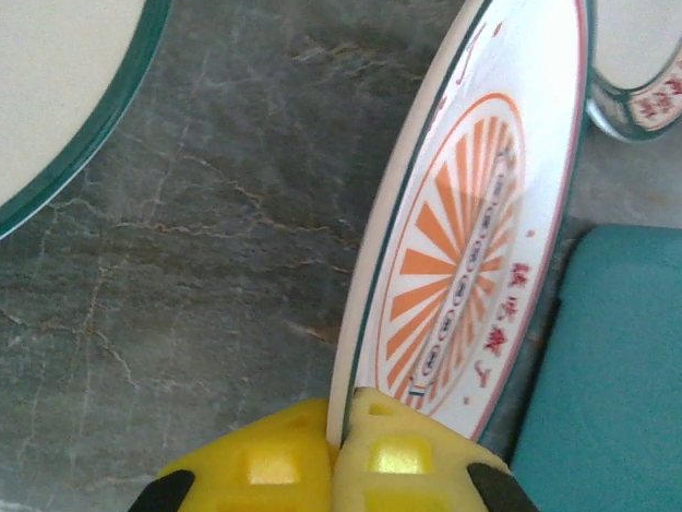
Does the bin wall at column 615, row 366 appear closer to the camera than the spot at column 357, row 10 in this picture? (yes/no)

No.

Which is the closer of the two, the spot at column 547, row 468 or the spot at column 117, row 385?

The spot at column 117, row 385.

